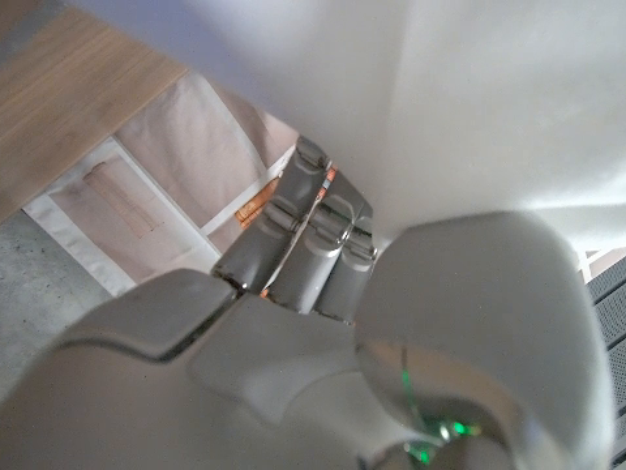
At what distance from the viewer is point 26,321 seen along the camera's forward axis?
1.794ft

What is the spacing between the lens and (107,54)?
357mm

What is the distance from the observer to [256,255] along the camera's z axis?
0.327 feet

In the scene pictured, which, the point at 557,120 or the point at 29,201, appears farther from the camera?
the point at 29,201

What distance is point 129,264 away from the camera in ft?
1.959

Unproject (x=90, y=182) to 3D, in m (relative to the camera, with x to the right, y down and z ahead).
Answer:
(-0.386, -0.084, 0.572)

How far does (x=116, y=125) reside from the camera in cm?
51.4

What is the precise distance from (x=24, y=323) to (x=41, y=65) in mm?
423

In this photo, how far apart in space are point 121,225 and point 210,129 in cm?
23.5

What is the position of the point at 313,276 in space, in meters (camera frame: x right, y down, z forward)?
(0.001, 0.014, 0.104)

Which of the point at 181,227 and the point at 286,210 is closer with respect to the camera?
the point at 286,210

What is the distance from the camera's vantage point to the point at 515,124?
60 mm

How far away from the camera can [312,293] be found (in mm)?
103

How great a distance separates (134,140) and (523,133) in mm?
615

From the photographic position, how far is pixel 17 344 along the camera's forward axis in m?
0.518

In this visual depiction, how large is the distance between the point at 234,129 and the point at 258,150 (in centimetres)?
5.2

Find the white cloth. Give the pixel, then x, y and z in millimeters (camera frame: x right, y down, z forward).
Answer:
(476, 90), at (36, -29, 60)

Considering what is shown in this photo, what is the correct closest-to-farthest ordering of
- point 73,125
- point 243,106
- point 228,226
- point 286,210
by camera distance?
1. point 286,210
2. point 73,125
3. point 243,106
4. point 228,226
